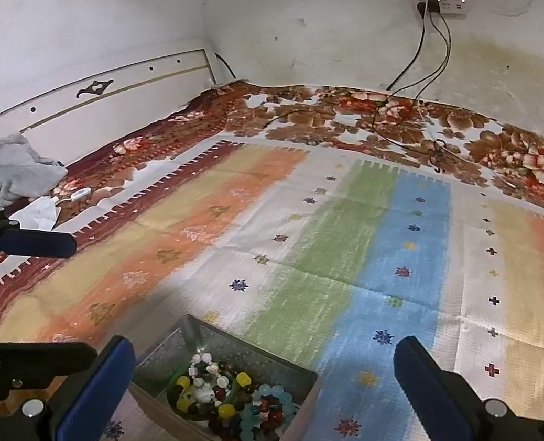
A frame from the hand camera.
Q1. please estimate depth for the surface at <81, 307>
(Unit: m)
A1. Looks like 0.361 metres.

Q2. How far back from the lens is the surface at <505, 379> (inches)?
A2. 10.0 inches.

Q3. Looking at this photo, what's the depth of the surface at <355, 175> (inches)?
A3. I'd estimate 26.2 inches.

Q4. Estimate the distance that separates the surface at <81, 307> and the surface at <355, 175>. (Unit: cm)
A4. About 56.5 centimetres apart.

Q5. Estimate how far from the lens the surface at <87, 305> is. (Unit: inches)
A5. Somewhere near 14.4 inches.

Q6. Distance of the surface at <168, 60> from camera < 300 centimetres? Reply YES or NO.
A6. YES

